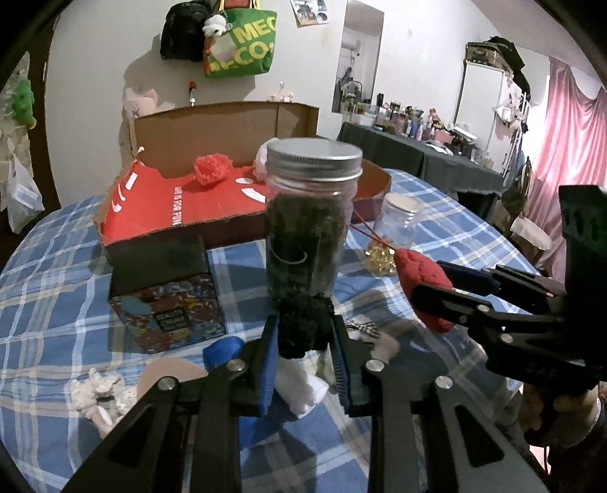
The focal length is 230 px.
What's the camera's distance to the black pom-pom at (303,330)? 108 mm
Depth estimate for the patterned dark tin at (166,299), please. 119 mm
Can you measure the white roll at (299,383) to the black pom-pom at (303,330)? 43 mm
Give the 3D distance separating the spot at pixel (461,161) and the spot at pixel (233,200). 1322 mm
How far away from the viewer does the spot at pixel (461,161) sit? 1017 mm
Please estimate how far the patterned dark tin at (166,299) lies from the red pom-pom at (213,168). 272 mm
